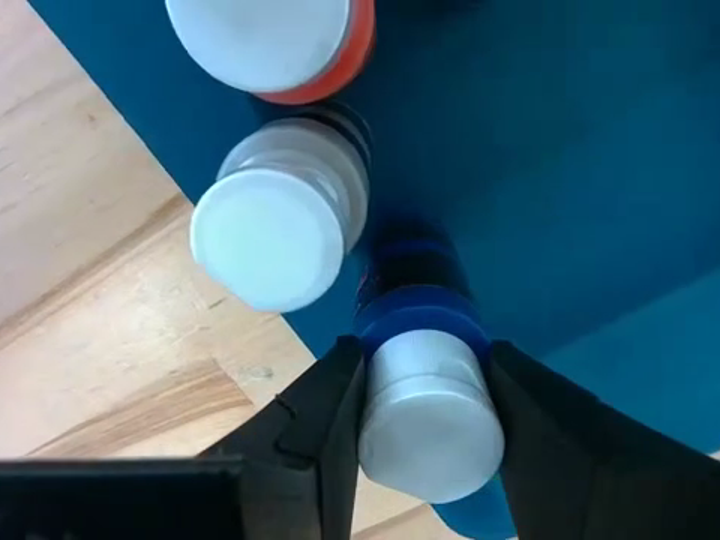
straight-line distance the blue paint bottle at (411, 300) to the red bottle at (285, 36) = 5.8 cm
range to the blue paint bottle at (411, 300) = 10.6 cm
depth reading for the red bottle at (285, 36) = 7.3 cm
